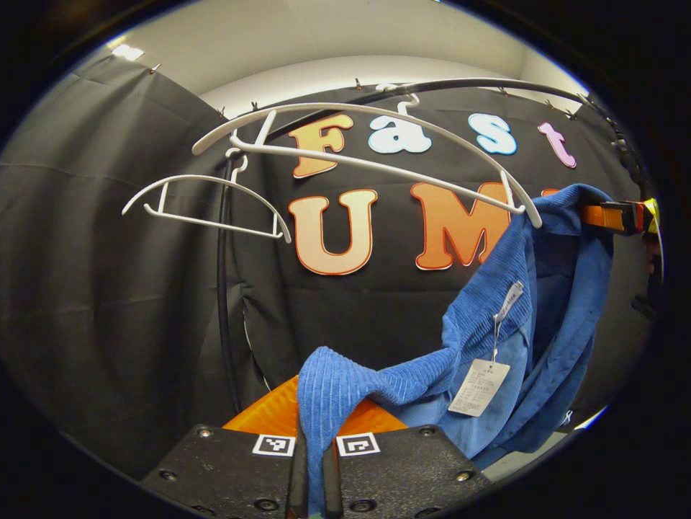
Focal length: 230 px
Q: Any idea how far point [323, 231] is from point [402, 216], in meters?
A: They're about 0.273 meters apart.
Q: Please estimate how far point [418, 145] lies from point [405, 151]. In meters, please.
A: That's roughly 0.056 meters.
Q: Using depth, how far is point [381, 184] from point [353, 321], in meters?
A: 0.524 meters
